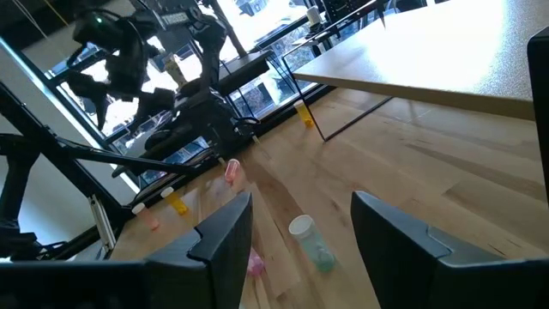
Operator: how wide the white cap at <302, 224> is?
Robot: 1.0 inches
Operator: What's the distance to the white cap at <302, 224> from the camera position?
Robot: 11.2 inches
